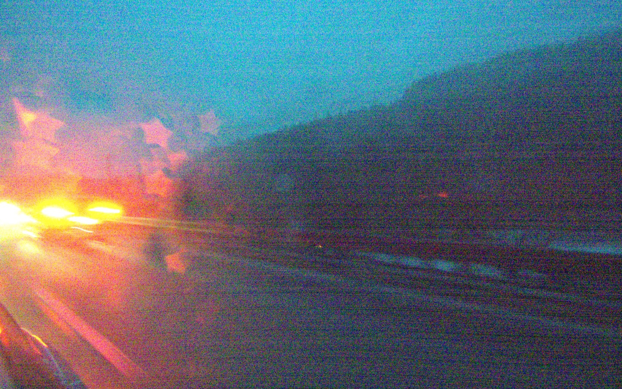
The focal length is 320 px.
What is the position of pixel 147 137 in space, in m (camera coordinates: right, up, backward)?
(-1.72, 0.58, -3.50)

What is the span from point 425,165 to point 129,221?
56.2 metres

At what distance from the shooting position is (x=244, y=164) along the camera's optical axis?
8.79ft

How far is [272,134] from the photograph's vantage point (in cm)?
249

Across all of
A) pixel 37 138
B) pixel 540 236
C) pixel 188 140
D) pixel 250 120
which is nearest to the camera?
pixel 250 120

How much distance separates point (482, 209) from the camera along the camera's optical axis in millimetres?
19698

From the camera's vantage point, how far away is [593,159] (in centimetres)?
7635

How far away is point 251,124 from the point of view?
2.39m

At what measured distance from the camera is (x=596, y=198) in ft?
240

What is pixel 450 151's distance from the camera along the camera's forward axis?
53730 millimetres

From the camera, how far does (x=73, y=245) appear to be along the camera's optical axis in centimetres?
758

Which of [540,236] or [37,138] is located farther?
[540,236]

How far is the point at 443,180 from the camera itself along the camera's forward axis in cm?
5251

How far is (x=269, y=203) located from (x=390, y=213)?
14.4 meters

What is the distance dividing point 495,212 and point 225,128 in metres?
19.3

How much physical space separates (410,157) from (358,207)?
36.4 m

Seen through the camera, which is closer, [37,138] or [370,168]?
[37,138]

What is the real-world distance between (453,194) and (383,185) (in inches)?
1314

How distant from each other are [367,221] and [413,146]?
1498 inches

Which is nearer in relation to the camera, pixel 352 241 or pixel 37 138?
pixel 37 138

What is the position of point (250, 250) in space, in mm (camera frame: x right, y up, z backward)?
(-3903, -3911, -22866)

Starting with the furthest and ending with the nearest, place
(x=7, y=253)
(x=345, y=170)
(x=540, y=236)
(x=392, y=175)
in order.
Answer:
1. (x=392, y=175)
2. (x=345, y=170)
3. (x=7, y=253)
4. (x=540, y=236)

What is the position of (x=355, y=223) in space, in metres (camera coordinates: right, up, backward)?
(3.80, -2.22, -24.72)
